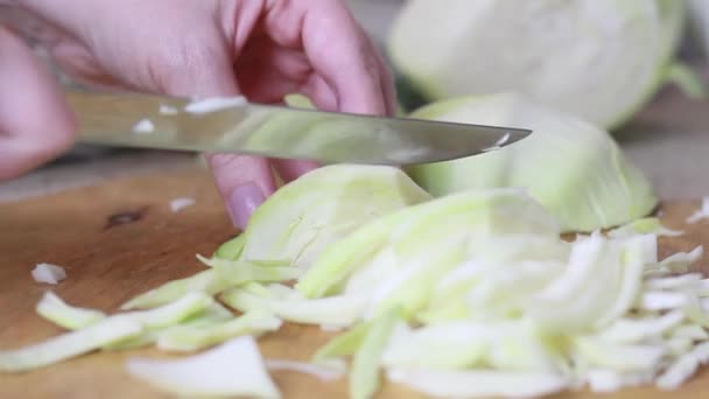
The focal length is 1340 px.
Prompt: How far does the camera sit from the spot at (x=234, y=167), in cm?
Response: 56.5 cm

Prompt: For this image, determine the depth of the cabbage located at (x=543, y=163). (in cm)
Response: 61.9 cm

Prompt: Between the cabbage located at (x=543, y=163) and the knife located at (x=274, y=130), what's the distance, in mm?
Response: 158 mm

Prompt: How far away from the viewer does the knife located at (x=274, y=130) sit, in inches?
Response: 20.3 in

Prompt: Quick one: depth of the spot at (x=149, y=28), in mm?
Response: 551 mm

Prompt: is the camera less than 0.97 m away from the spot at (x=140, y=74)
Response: yep

